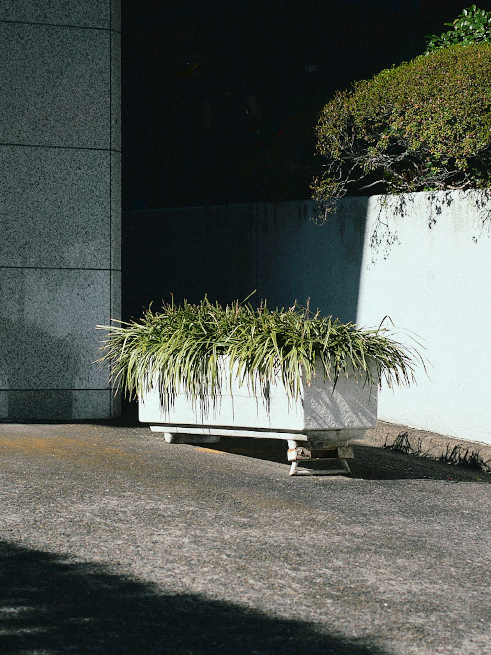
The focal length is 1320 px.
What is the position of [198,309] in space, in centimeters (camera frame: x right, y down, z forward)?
(-36, -14, 1011)

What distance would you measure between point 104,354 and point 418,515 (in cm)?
416

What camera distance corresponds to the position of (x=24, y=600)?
535 cm

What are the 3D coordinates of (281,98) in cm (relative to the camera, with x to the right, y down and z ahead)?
(54, -343, 1986)

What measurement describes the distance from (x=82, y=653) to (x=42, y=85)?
7.25 meters

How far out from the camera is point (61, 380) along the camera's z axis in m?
11.2

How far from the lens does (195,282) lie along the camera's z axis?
13908 mm

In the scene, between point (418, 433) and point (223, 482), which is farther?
point (418, 433)

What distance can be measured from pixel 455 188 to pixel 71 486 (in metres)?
4.28

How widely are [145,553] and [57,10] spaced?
621 cm

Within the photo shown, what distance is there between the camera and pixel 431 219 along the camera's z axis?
10762 mm

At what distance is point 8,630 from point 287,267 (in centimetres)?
795

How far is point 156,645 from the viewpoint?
4.86 meters

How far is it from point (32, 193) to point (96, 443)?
2.48 meters

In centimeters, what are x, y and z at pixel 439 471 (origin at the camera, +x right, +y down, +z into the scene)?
(141, 105, 959)

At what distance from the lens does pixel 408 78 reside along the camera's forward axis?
1090cm

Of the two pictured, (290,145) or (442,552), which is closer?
(442,552)

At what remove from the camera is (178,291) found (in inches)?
557

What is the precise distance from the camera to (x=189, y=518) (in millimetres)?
7154

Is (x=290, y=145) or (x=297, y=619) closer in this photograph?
(x=297, y=619)

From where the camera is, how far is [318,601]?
566 cm

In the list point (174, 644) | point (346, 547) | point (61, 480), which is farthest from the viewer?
point (61, 480)

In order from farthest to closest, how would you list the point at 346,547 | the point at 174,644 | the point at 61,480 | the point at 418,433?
the point at 418,433 > the point at 61,480 > the point at 346,547 > the point at 174,644
